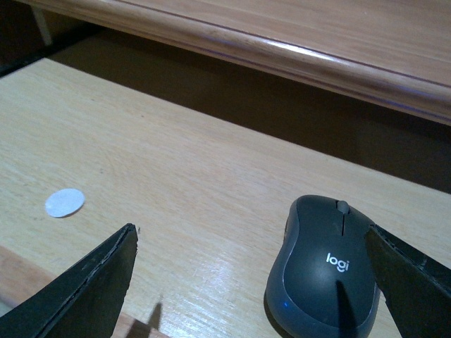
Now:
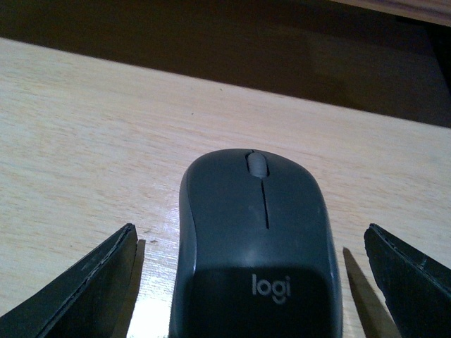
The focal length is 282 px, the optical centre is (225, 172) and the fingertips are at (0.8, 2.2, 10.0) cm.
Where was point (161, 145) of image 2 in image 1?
[289, 188]
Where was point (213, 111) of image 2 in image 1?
[322, 173]
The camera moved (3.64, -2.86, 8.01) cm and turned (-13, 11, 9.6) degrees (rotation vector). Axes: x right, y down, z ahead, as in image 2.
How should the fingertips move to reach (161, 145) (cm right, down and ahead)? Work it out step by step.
Match in image 1: (289, 188)
Lens distortion: small
Corrected for the turn = (289, 188) rotated by (13, -11, -9.6) degrees = (231, 118)
Parallax in x = 231 - 161 = 70 px
Pixels from centre = 231 - 225 = 6 px
Depth = (focal length * move right - pixels from centre * move ahead) / parallax = (282 * 3.64 - 6 * 8.01) / 70 = (1026.48 - 48.06) / 70 = 978.42 / 70 = 14.0 cm
Right of the camera = (x - centre x) * depth / focal length = (161 - 225) * 14.0 / 282 = -3.2 cm
Down from the camera = (y - centre y) * depth / focal length = (145 - 172) * 14.0 / 282 = -1.3 cm
Offset = (right, down, depth) - fingertips = (-3.2, -1.3, 14.0) - (0.8, 2.2, 10.0) = (-4.0, -3.5, 4.0) cm
Between the fingers? no
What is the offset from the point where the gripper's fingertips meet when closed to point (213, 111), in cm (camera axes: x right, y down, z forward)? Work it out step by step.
Match in image 1: (322, 173)
Lens distortion: small
Corrected for the turn = (322, 173) rotated by (13, -11, -9.6) degrees = (260, 98)
Parallax in x = 260 - 213 = 47 px
Pixels from centre = 260 - 225 = 35 px
Depth = (focal length * move right - pixels from centre * move ahead) / parallax = (282 * 3.64 - 35 * 8.01) / 47 = (1026.48 - 280.35) / 47 = 746.13 / 47 = 15.9 cm
Right of the camera = (x - centre x) * depth / focal length = (213 - 225) * 15.9 / 282 = -0.7 cm
Down from the camera = (y - centre y) * depth / focal length = (111 - 172) * 15.9 / 282 = -3.4 cm
Offset = (right, down, depth) - fingertips = (-0.7, -3.4, 15.9) - (0.8, 2.2, 10.0) = (-1.5, -5.6, 5.9) cm
Between the fingers? no
